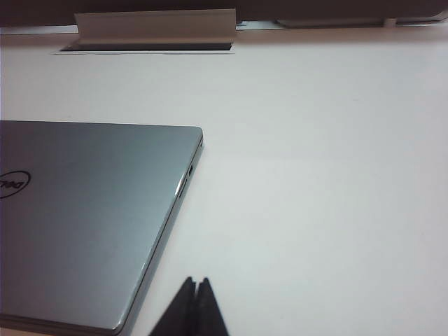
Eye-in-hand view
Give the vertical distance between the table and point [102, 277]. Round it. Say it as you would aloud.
Two centimetres.
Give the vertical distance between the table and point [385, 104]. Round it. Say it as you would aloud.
Zero centimetres.
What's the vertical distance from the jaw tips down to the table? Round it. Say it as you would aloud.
Twelve centimetres.
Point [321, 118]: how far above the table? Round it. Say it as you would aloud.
Zero centimetres.
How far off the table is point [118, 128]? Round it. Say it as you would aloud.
Two centimetres.
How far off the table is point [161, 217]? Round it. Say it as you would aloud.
Two centimetres.
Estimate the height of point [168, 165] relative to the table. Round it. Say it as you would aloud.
Two centimetres.
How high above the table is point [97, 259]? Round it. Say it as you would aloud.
Two centimetres.
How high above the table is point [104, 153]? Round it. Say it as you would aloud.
Two centimetres.
